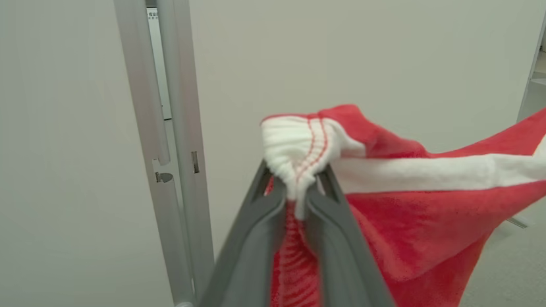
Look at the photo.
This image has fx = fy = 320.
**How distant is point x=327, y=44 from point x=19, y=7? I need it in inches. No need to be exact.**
Straight line: 15 in.

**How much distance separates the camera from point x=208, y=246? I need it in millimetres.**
The depth is 527 mm.

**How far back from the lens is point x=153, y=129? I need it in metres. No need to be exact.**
Around 0.42 m.

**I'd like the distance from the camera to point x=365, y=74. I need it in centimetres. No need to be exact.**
About 55 cm from the camera.

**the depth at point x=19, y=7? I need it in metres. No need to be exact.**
Around 0.31 m.

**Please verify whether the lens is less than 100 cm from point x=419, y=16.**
Yes

